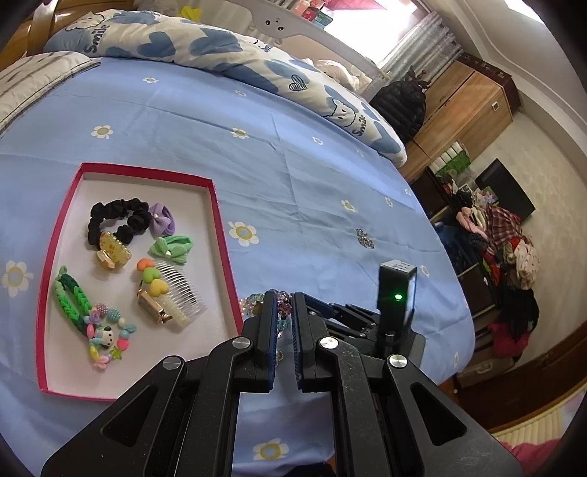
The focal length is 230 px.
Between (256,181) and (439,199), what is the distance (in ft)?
6.684

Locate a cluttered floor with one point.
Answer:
(506, 257)

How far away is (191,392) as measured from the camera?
0.059 metres

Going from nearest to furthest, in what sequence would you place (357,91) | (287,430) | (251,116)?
(287,430)
(251,116)
(357,91)

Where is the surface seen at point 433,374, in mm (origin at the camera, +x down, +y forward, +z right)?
(291, 348, 328)

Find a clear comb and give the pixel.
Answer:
(183, 294)

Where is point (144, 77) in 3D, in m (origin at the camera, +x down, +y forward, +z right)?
(-0.477, 0.436, -0.404)

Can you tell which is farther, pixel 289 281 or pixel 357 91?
pixel 357 91

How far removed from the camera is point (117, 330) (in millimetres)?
157

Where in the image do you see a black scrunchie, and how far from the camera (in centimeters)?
(117, 220), 22.5 centimeters

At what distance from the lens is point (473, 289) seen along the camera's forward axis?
138.8cm

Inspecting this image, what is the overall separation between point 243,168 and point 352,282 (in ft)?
0.982

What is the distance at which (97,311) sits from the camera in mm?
147

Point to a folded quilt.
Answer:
(220, 48)

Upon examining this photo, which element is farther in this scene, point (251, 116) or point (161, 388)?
point (251, 116)

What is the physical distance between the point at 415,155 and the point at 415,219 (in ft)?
5.373

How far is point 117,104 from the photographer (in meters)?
0.332

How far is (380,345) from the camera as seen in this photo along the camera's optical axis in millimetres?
178

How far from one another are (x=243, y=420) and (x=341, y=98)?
3.962 ft

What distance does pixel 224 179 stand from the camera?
38.0 centimetres

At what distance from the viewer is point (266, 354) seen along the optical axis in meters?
0.074
